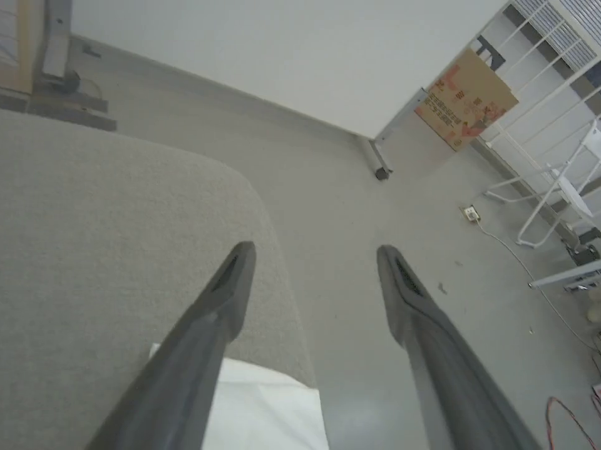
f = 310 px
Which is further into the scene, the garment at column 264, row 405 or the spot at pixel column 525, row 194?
the spot at pixel column 525, row 194
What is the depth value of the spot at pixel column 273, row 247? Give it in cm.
about 36.1 cm
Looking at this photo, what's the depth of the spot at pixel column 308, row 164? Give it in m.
about 1.156 m
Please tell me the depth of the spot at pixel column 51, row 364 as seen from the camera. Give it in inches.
about 7.4 in
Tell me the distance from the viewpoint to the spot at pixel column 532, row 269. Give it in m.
about 1.824 m
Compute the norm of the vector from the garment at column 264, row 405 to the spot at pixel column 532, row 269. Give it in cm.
about 214.2 cm
